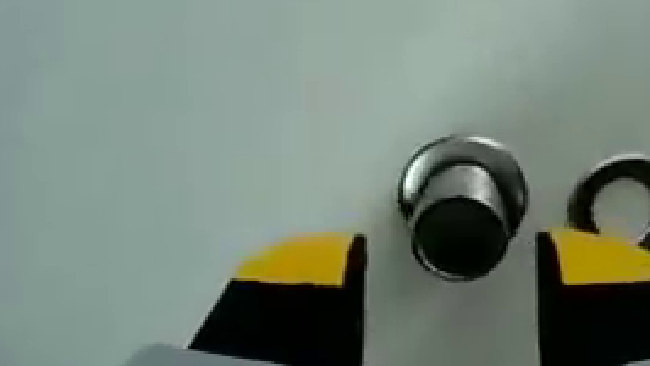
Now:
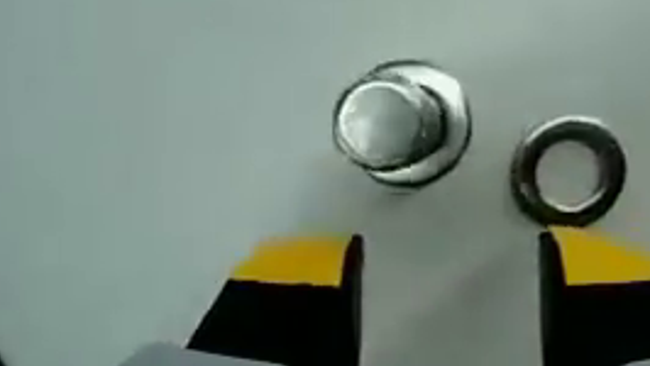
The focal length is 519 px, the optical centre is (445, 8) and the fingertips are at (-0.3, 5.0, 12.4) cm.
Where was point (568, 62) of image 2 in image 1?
[593, 90]
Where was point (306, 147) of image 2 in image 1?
[333, 187]
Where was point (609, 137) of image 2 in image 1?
out of view
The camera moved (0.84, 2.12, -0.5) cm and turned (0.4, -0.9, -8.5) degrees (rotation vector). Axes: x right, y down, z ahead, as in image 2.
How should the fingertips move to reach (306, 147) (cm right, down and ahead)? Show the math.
In image 1: (333, 187)
Lens distortion: too large to triangulate
Depth ≈ 15.6 cm
Right of the camera ≈ -4.4 cm
Down from the camera ≈ 4.4 cm
From the fingertips = (right, down, depth) - fingertips = (-4.4, 4.4, 15.6) - (-0.3, 5.0, 12.4) = (-4.1, -0.6, 3.2) cm
Between the fingers? no
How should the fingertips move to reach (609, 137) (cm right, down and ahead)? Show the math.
In image 1: out of view, so can't triangulate
Depth ≈ 15.3 cm
Right of the camera ≈ 5.1 cm
Down from the camera ≈ 4.1 cm
From the fingertips = (right, down, depth) - fingertips = (5.1, 4.1, 15.3) - (-0.3, 5.0, 12.4) = (5.4, -0.9, 2.9) cm
Between the fingers? no
